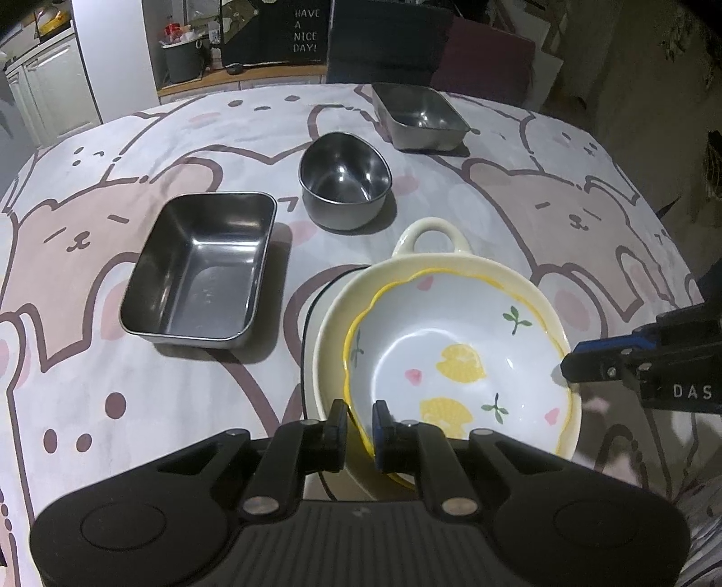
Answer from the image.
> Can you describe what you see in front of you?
I see a table with a cartoon bear-print cloth, holding metal containers and a stack of light-colored dishes topped by a bowl with yellow fruit designs, with my black gripper in the foreground.
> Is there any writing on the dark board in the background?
Yes, it has a short message on it.
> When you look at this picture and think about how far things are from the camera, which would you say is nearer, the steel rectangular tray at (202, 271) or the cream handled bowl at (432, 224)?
The cream handled bowl.
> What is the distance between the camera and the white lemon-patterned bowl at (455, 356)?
232 millimeters.
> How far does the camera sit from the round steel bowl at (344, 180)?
342 millimeters.
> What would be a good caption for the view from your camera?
Stacked bowls and metal containers on a table
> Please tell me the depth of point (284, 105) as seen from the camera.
414 millimeters.
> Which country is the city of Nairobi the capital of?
Kenya
